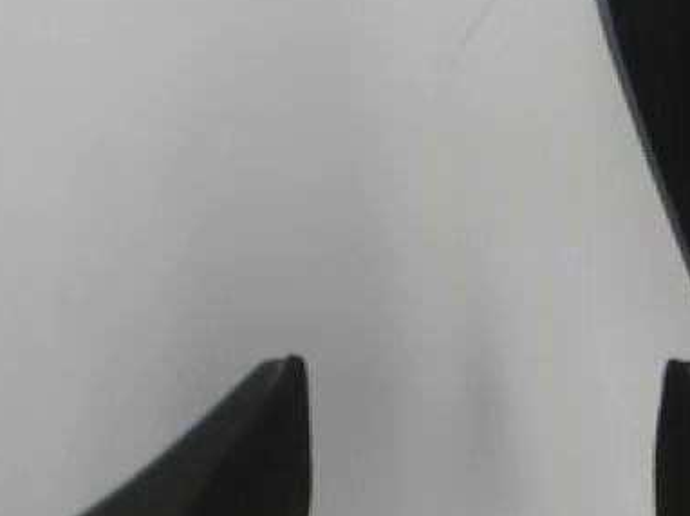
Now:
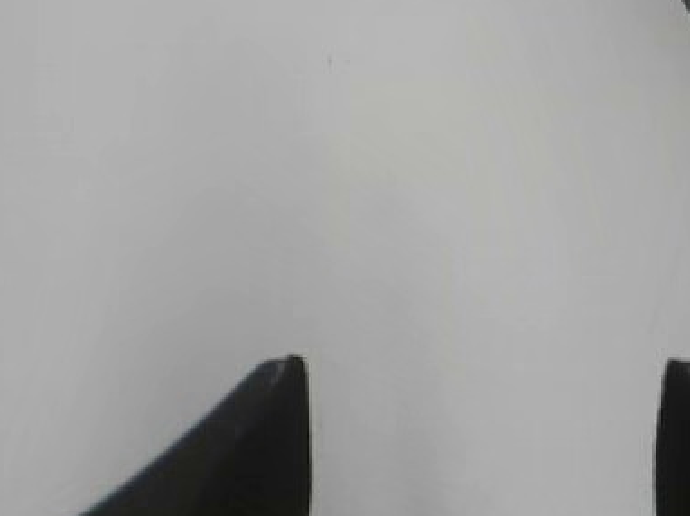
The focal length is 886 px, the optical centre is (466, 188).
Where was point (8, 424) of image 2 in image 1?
out of view
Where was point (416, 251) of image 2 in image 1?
out of view
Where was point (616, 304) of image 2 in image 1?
out of view
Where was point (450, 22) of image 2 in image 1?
[265, 235]
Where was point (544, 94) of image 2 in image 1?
[407, 385]
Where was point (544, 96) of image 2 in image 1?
[406, 389]
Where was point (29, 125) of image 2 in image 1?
out of view
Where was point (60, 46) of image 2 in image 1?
out of view
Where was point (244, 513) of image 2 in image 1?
on the gripper
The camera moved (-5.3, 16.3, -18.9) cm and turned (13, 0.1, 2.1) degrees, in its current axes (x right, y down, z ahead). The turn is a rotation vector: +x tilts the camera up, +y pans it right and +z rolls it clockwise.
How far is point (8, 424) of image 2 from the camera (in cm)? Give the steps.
Match in image 1: out of view, so can't triangulate
Depth ≈ 34.8 cm
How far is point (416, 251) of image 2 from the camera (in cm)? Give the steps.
Match in image 1: out of view, so can't triangulate
Depth ≈ 39.0 cm
